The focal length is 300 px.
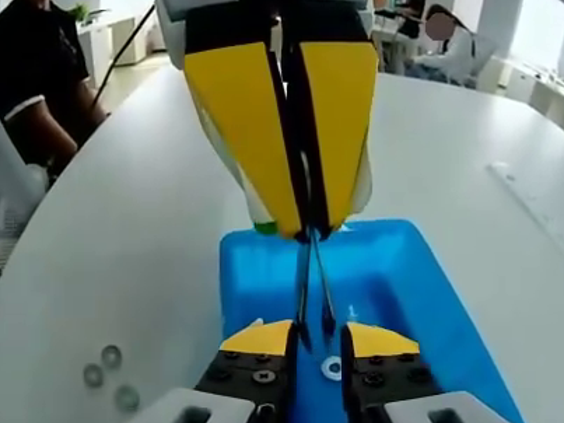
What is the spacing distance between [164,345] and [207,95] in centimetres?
15.9

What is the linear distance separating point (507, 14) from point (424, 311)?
449.8 centimetres

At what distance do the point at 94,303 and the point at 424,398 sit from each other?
0.693 feet

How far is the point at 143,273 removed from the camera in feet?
0.667

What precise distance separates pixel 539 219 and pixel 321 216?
1.198 feet

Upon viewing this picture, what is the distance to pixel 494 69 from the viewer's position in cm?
259.5

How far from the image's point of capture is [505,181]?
322 millimetres

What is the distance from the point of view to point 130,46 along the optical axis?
312.9 cm

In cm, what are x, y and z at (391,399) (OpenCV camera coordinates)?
(2.6, 5.0, 6.2)

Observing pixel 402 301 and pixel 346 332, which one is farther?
pixel 402 301

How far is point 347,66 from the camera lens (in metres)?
0.069

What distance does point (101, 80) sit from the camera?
2653mm

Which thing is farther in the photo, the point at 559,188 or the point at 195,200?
the point at 559,188

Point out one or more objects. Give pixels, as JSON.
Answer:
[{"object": "tweezers", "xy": [302, 285]}]

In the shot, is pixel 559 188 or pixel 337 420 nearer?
pixel 337 420

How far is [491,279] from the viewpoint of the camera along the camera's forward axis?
0.204 meters

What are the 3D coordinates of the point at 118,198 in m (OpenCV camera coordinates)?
(-0.166, -0.010, 0.266)

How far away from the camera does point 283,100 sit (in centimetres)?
6.8
